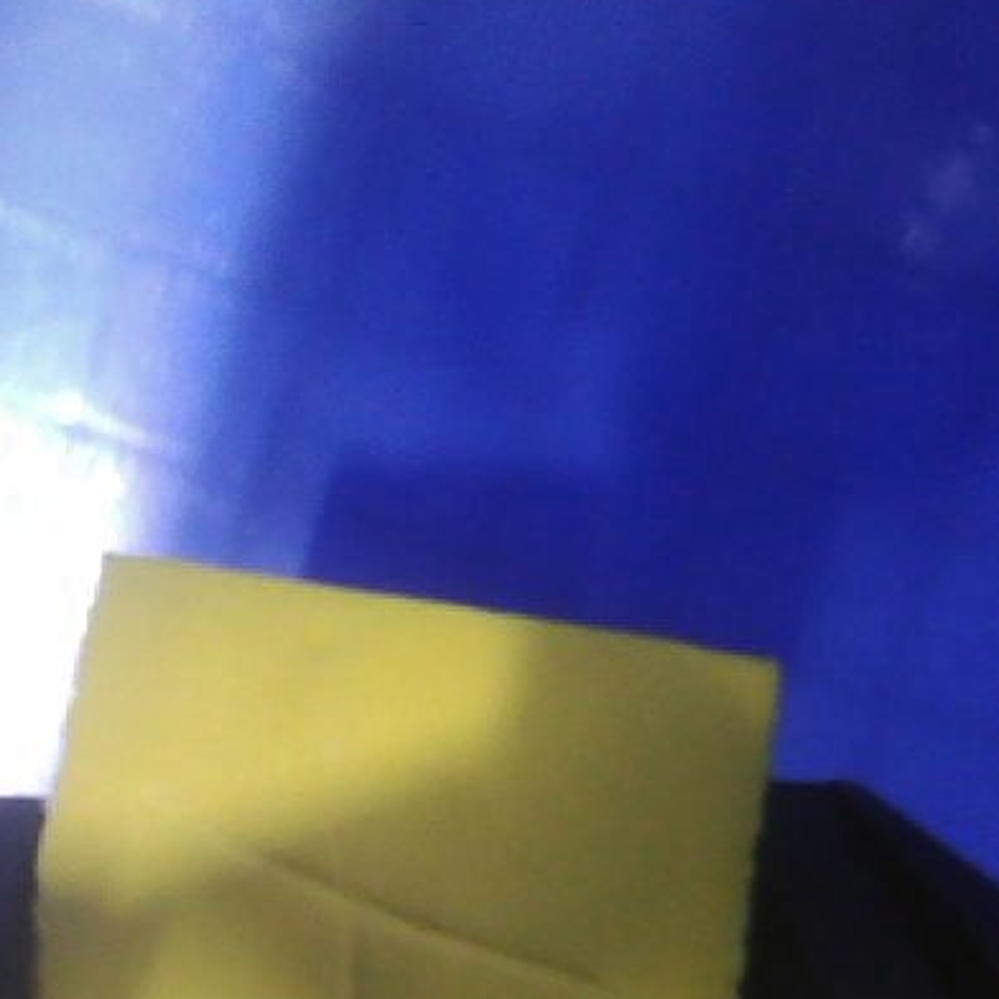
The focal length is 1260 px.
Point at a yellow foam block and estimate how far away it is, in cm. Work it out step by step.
Position in the image: (393, 875)
Edge pixels: (41, 868), (739, 955)
Span in the image = √((739 - 41)² + (955 - 868)²) = 703 px
Real span ≈ 5.2 cm
Depth = focal length × real span / span in the image = 1260 × 5.2 / 703 = 9.3 cm
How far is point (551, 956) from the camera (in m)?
0.092
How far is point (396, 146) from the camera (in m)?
0.189
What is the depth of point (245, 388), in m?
0.184
